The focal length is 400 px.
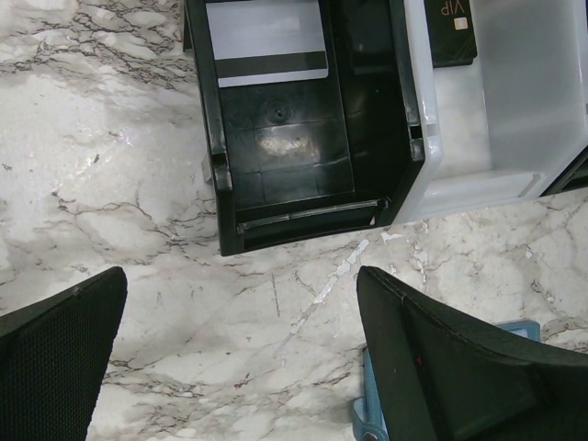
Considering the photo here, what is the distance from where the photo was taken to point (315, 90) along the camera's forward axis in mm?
290

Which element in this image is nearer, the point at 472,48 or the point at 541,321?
the point at 472,48

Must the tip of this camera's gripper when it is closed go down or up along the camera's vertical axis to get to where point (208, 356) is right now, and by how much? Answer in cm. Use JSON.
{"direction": "down", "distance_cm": 7.7}

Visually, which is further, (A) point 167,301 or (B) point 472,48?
(B) point 472,48

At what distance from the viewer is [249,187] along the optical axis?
28.1 cm

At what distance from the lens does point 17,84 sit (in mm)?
240

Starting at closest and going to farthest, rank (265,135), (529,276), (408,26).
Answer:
(408,26) → (265,135) → (529,276)

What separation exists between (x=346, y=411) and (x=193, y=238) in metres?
0.18

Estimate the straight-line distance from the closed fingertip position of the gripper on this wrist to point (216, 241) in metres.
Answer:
0.14

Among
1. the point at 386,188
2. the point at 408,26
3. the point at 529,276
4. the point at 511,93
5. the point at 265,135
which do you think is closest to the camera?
the point at 408,26

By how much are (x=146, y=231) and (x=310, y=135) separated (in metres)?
0.14

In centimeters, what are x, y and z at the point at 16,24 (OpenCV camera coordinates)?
(-17.7, -12.5, 23.9)

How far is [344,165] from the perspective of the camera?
299mm

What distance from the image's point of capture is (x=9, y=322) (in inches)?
3.37

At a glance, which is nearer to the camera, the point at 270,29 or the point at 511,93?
the point at 270,29

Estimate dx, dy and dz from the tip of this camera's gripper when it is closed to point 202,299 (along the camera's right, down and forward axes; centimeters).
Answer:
(-4.5, 3.6, 13.0)

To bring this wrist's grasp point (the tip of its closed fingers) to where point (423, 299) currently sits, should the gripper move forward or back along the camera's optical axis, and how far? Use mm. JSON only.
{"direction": "back", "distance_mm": 38}

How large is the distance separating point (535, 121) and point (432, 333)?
0.857 feet

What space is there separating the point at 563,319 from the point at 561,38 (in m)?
0.23

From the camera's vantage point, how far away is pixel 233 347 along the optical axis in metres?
0.28

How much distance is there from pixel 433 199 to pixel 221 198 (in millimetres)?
148

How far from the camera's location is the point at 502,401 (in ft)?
0.22

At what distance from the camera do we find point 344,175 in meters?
0.30

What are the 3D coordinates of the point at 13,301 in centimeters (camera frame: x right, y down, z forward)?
(-18.4, 5.3, 24.4)

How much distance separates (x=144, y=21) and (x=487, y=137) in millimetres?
273

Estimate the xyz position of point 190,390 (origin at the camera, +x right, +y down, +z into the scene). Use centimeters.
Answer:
(-7.4, 12.1, 27.8)

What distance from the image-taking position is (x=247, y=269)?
285mm
